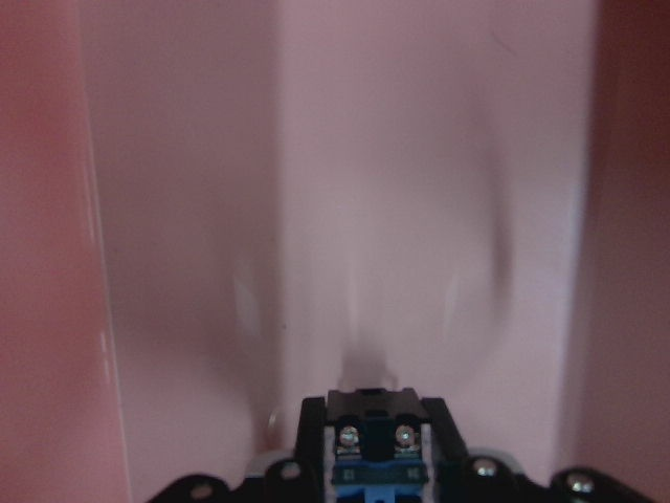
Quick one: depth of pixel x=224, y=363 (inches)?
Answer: ~6.5 inches
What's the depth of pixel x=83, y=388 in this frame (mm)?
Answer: ~152 millimeters
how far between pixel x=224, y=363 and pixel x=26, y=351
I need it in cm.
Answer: ~6.0 centimeters
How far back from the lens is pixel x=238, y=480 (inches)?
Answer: ~6.9 inches
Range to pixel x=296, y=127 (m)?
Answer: ~0.152 meters
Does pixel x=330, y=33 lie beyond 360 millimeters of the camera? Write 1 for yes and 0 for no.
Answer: 0
